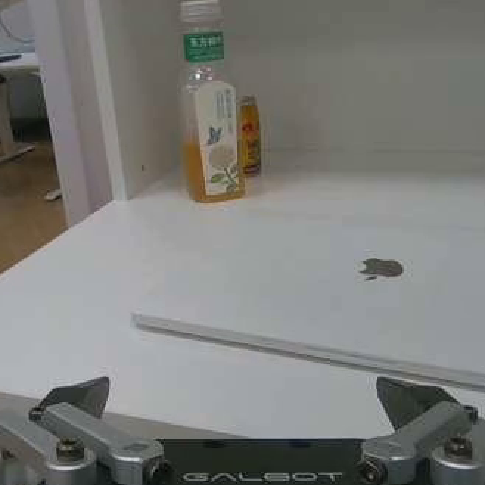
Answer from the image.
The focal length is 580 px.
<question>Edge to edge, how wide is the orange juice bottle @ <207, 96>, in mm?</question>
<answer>56 mm</answer>
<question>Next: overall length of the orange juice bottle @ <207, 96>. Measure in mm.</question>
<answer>199 mm</answer>
